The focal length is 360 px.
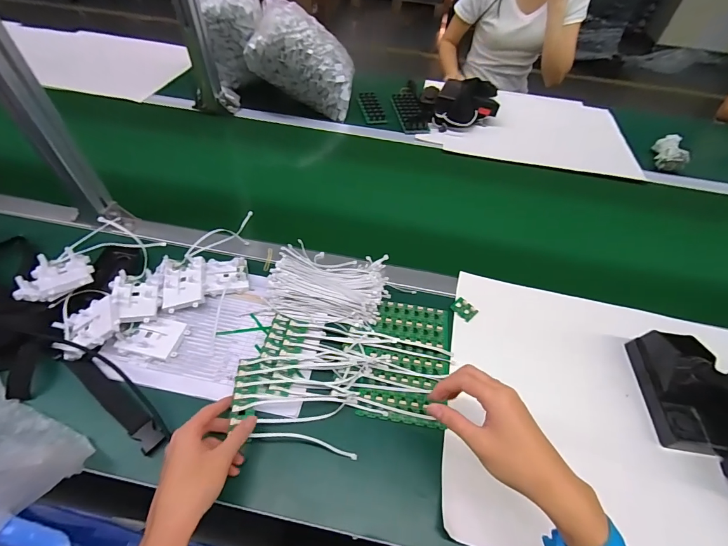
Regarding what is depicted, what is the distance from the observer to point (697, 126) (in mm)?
1106

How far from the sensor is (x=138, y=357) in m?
0.50

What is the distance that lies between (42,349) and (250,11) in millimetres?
787

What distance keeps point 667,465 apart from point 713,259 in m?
1.33

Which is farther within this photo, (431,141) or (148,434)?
(431,141)

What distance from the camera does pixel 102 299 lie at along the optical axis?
1.640 feet

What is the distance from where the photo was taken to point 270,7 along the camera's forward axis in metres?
0.81

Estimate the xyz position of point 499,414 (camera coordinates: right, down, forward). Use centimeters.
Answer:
(12.8, 13.5, 33.7)

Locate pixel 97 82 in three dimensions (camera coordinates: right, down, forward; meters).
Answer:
(-0.715, -0.511, 0.959)

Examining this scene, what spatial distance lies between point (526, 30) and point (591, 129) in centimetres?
42.2

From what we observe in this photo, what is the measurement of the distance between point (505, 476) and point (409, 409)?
168 mm

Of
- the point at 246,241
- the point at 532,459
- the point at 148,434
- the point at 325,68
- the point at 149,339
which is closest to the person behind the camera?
the point at 532,459

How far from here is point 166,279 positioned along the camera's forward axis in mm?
552

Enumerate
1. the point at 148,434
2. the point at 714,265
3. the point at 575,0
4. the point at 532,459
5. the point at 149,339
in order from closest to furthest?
the point at 532,459 < the point at 148,434 < the point at 149,339 < the point at 575,0 < the point at 714,265

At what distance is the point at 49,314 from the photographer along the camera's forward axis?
500 mm

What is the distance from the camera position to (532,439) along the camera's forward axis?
333 mm

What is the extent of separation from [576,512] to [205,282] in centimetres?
53.4

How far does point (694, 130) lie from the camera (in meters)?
1.11

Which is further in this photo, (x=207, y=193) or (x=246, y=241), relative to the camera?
(x=207, y=193)

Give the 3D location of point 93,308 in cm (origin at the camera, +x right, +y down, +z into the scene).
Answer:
(-37.7, 5.0, 49.8)

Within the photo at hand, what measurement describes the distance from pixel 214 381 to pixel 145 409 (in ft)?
0.28

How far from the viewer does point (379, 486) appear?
41.8cm
